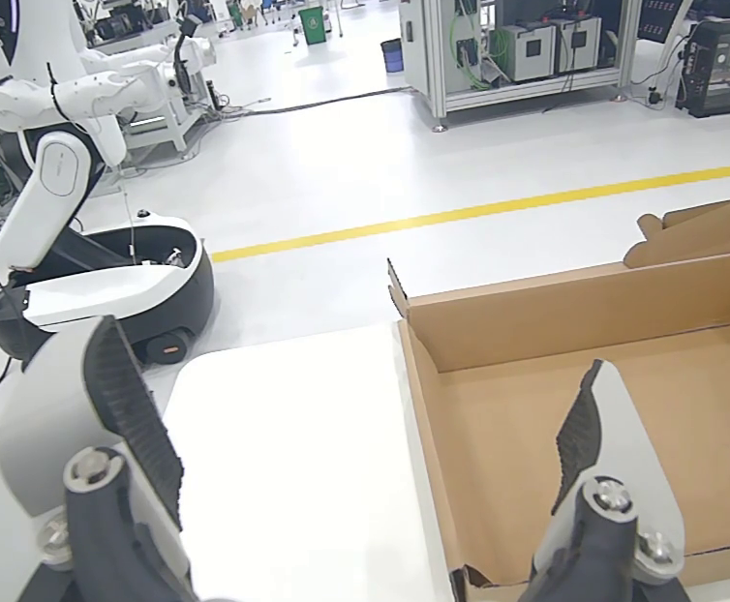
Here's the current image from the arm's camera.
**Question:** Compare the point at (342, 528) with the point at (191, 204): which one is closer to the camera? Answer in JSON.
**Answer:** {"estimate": "point at (342, 528)"}

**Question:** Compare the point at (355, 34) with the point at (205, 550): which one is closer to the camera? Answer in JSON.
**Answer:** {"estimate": "point at (205, 550)"}

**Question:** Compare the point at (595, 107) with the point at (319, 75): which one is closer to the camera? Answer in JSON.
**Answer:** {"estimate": "point at (595, 107)"}

